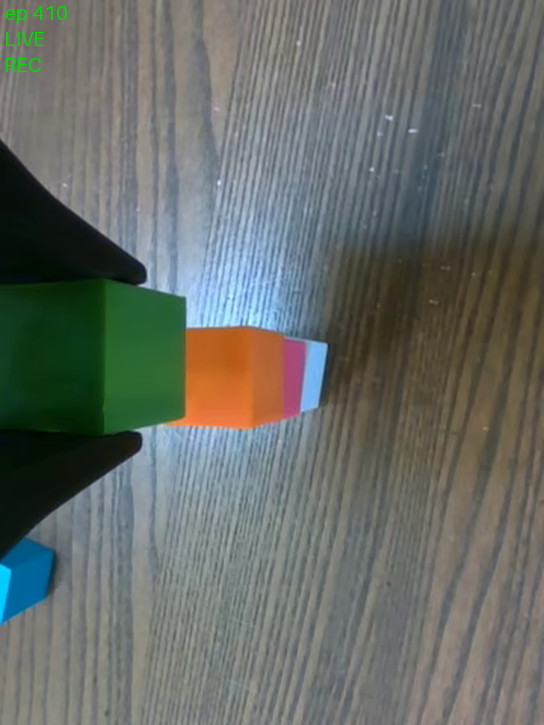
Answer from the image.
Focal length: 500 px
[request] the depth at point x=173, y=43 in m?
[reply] 0.219 m.
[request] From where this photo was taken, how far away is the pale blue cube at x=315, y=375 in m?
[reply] 0.183 m.
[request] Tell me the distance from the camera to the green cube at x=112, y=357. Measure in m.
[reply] 0.086 m.
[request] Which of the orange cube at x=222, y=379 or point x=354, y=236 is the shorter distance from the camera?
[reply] The orange cube at x=222, y=379.
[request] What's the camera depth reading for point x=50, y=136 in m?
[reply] 0.241 m.
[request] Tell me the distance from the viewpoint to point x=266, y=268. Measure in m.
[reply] 0.205 m.
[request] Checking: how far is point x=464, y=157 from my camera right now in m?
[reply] 0.180 m.
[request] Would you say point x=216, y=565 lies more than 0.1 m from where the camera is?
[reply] Yes.
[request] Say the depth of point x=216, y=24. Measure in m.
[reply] 0.212 m.
